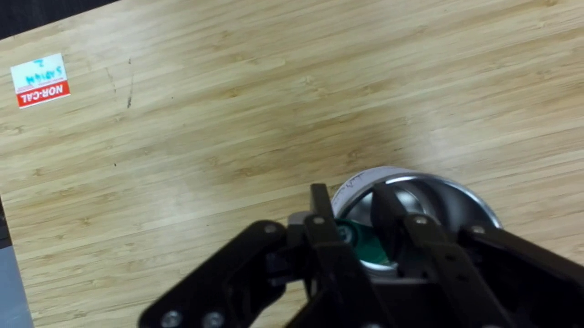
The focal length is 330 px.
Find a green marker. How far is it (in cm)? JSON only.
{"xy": [369, 248], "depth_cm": 16.2}
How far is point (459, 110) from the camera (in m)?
0.24
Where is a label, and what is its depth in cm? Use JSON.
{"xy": [40, 82], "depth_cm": 28.1}
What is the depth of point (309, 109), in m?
0.26
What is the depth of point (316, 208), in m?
0.14
